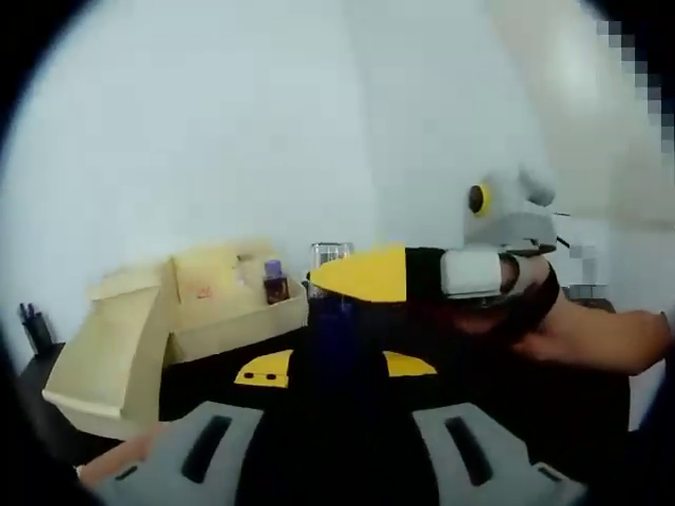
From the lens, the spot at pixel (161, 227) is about 361 millimetres away.
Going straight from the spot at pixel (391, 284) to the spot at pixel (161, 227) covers 488 millimetres.
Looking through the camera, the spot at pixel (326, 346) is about 101 millimetres away.
